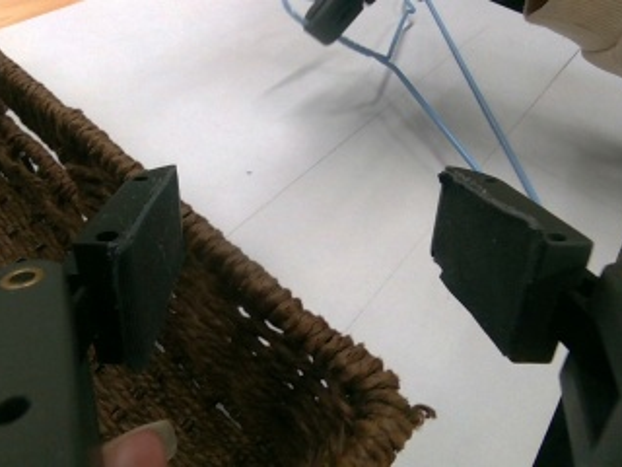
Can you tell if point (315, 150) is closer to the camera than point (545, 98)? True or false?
true
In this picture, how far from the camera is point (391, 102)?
around 370 mm
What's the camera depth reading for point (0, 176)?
around 252 mm
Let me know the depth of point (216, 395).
around 195 mm
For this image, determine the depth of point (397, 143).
around 338 mm
